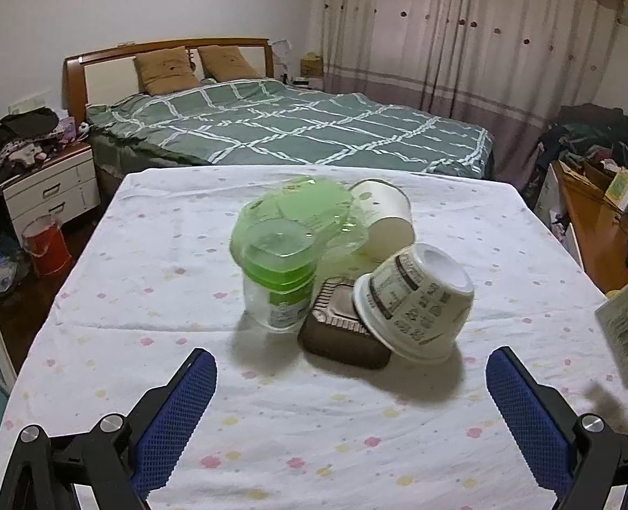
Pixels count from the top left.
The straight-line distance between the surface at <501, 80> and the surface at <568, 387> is 119.7 inches.
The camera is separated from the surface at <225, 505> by 5.6 inches.
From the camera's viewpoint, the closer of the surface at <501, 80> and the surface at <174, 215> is the surface at <174, 215>.
